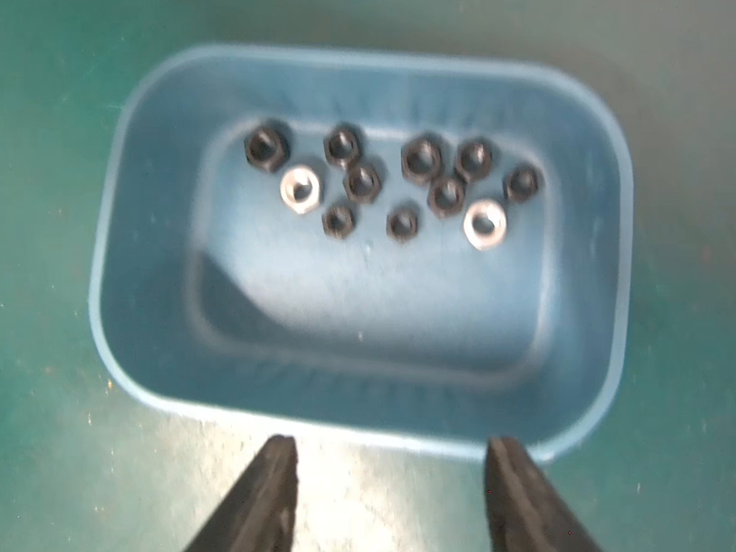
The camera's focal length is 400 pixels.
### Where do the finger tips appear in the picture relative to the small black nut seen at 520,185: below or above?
below

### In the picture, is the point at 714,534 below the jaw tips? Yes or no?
yes

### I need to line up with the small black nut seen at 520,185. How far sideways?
right 84 millimeters

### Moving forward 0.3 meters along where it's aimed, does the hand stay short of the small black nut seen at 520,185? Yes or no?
no

